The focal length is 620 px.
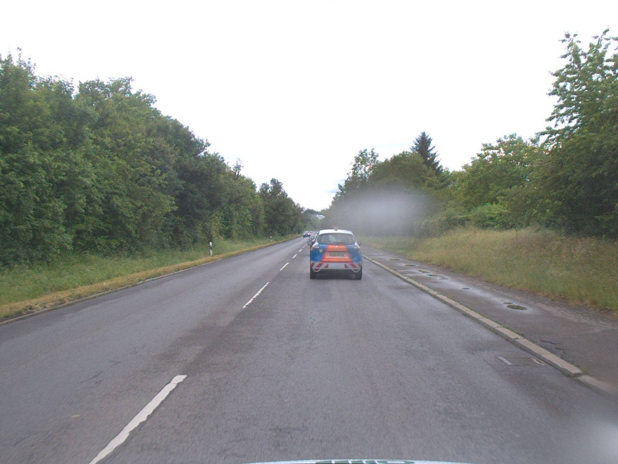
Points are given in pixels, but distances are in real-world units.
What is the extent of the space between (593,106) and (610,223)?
12.2 feet

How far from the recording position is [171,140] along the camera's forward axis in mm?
44213

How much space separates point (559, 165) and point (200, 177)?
27.3 metres

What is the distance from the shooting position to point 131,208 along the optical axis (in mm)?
30302

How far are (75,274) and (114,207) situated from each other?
7291 millimetres

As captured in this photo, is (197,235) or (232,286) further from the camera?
(197,235)

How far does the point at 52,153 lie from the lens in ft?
75.8

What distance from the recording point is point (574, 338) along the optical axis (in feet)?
27.9

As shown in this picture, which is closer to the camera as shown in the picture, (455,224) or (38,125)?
(38,125)

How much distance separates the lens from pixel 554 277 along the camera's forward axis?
12362 mm

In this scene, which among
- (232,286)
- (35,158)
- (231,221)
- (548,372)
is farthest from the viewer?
(231,221)

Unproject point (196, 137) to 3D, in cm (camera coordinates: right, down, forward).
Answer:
(-812, -651, 4530)

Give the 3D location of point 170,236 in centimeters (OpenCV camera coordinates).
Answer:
(-949, 29, 4318)

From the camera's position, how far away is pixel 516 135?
2000 inches

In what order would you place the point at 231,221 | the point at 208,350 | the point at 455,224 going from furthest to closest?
1. the point at 231,221
2. the point at 455,224
3. the point at 208,350

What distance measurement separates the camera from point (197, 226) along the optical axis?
51.7 m

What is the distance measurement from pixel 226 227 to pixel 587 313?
56241 mm

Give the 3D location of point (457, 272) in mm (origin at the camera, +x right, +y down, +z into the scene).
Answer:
(5114, 1303, 21227)

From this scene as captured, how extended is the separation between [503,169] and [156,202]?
94.6 ft

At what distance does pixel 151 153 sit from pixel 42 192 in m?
15.0

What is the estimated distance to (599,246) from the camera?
18.8 meters

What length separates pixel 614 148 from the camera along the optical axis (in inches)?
738

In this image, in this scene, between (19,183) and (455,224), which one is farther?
(455,224)
